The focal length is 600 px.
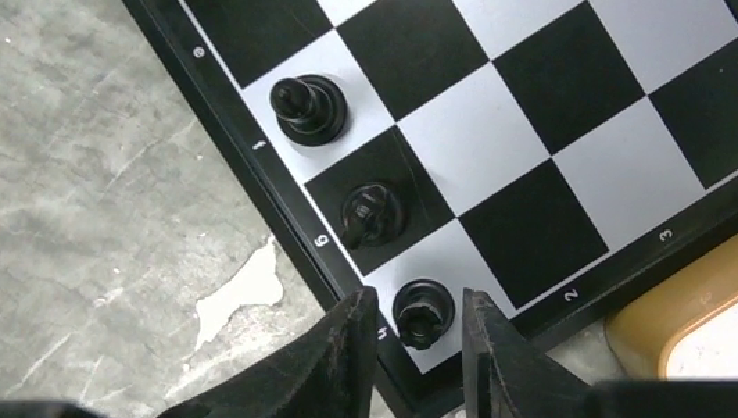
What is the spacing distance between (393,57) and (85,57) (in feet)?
0.33

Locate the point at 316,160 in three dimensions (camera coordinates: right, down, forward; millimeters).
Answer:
(-14, -14, 174)

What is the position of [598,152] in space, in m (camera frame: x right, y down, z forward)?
(0.064, -0.016, 0.163)

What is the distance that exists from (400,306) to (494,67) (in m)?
0.07

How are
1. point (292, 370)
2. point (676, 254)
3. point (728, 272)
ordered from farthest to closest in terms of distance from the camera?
point (676, 254), point (728, 272), point (292, 370)

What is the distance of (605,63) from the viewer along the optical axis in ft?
0.53

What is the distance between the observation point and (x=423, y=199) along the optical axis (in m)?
0.17

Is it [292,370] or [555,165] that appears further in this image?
[555,165]

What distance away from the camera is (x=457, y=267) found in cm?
17.0

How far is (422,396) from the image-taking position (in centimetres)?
17.3

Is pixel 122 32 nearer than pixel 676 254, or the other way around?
pixel 676 254

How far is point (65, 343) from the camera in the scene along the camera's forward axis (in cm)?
20.5

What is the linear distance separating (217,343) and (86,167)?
0.07m

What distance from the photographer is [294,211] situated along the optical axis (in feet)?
0.58

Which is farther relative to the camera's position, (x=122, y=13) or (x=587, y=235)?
(x=122, y=13)

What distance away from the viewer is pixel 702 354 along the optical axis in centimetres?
17.3

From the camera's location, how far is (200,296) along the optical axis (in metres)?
0.20

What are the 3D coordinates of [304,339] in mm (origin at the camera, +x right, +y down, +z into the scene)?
(-12, 25, 115)

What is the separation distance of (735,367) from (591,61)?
104 mm

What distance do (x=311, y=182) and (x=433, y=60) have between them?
0.159ft

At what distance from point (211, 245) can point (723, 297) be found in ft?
0.48

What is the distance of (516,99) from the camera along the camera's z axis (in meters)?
0.17

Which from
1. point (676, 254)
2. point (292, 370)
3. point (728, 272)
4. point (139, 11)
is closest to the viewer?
point (292, 370)
